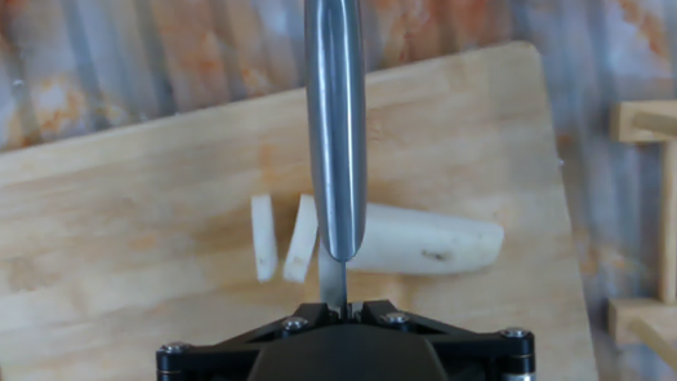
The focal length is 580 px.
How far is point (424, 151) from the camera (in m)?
0.312
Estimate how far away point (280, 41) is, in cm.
32.4
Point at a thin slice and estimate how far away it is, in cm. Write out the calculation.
Location: (261, 200)
Edge pixels: (259, 195), (269, 280)
Span in the image = sqrt((269 - 259)**2 + (280 - 195)**2) = 86 px
Real span ~ 4.5 cm
Distance = focal length * real span / span in the image = 580 * 4.5 / 86 = 30.3 cm
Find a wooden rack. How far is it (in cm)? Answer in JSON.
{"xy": [668, 320], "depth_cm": 32.4}
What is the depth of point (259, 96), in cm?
32.8
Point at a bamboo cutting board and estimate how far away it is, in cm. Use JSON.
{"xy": [101, 218], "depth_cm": 32.3}
